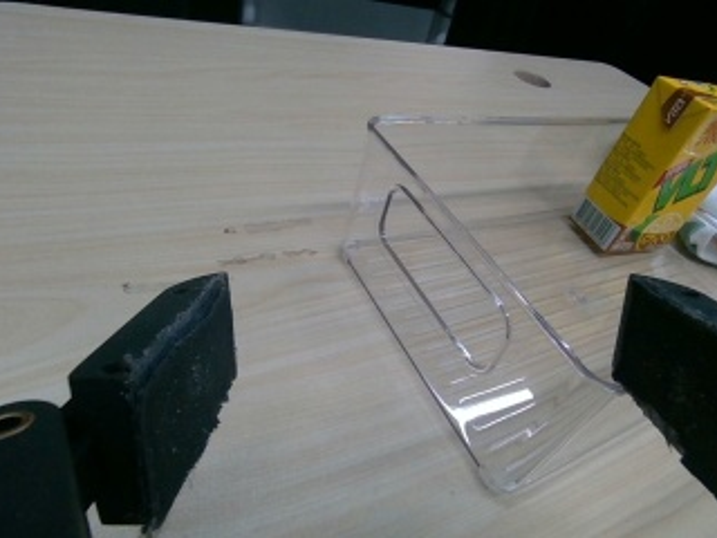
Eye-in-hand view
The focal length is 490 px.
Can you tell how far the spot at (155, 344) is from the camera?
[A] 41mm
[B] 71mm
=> B
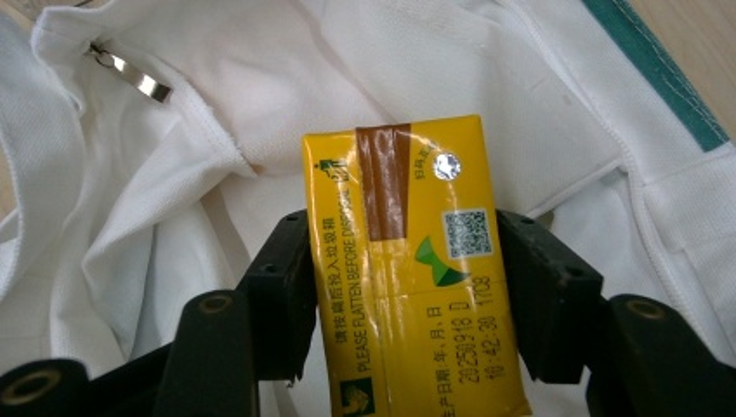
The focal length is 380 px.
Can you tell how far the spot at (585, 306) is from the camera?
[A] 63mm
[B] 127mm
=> A
